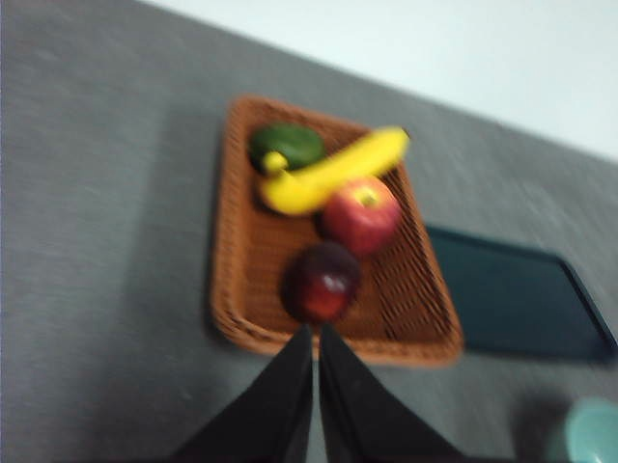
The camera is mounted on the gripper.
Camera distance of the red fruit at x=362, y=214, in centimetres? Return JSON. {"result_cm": 38.3}
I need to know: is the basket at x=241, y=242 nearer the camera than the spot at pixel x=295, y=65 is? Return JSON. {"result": true}
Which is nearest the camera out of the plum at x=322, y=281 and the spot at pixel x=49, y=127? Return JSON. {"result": "plum at x=322, y=281"}
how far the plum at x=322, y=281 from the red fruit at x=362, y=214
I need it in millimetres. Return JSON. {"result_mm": 85}
